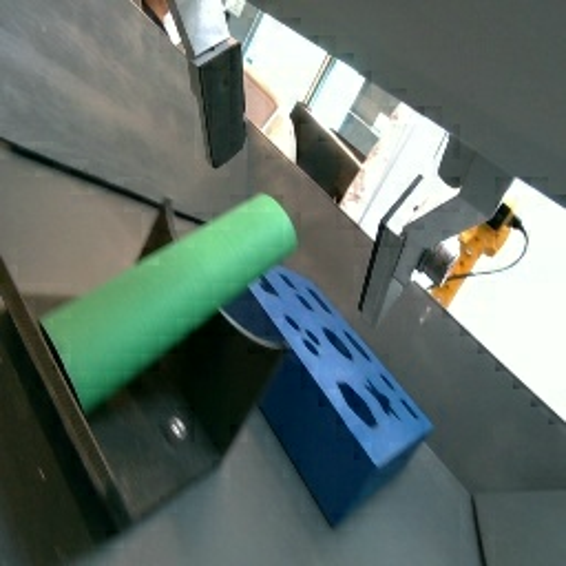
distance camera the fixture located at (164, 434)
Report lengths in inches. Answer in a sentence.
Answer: The distance between the camera and the fixture located at (164, 434) comes out to 7.6 inches.
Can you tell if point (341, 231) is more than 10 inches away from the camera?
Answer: Yes
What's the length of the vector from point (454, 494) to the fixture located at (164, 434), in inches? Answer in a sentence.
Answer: Between point (454, 494) and the fixture located at (164, 434), the distance is 17.3 inches.
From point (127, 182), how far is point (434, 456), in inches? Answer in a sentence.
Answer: Between point (127, 182) and point (434, 456), the distance is 20.8 inches.
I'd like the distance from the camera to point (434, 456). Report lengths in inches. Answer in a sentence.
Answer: The camera sees point (434, 456) at a depth of 20.7 inches.
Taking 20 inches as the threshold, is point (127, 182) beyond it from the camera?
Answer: No
